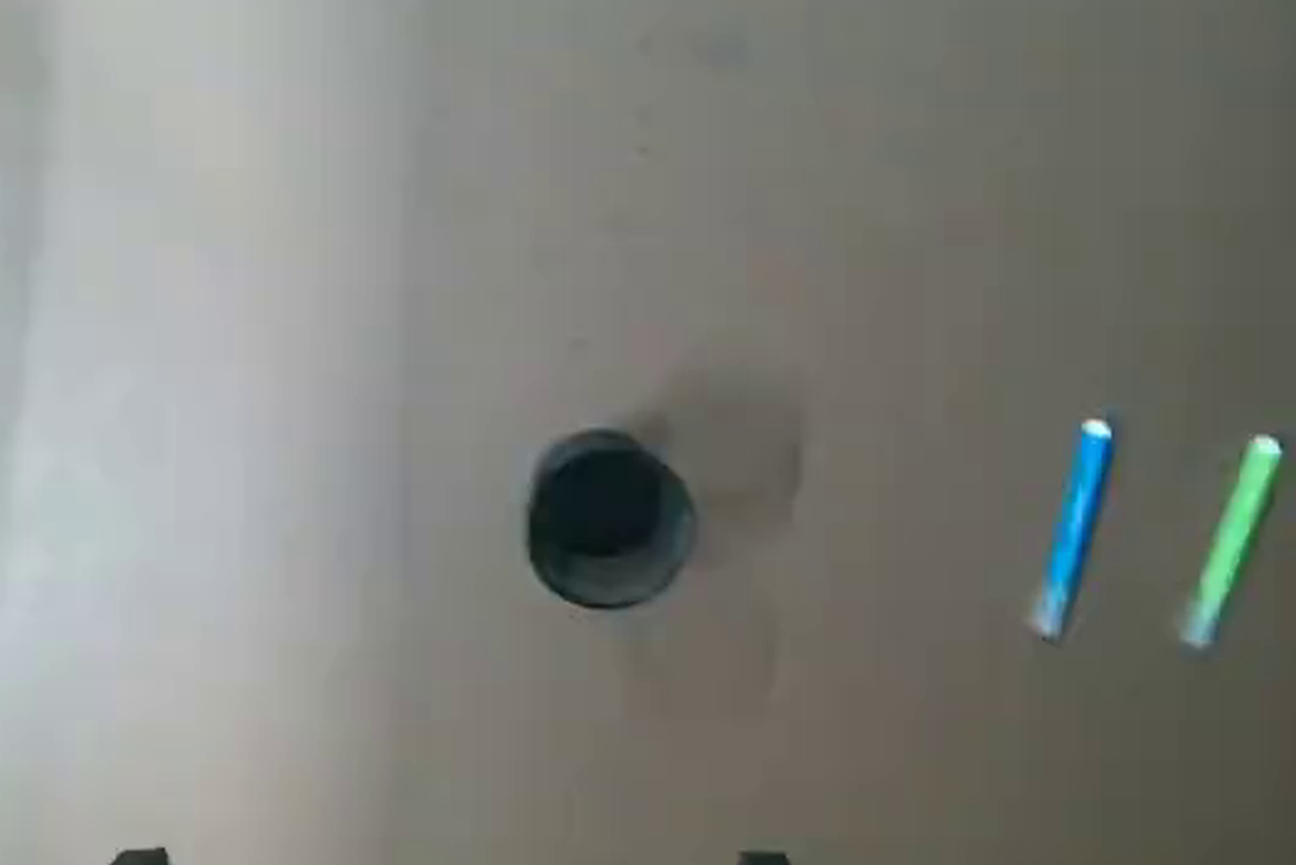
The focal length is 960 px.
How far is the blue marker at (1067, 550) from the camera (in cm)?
60.0
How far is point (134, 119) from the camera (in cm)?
56.4
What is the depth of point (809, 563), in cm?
60.3
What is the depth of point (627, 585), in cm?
55.0
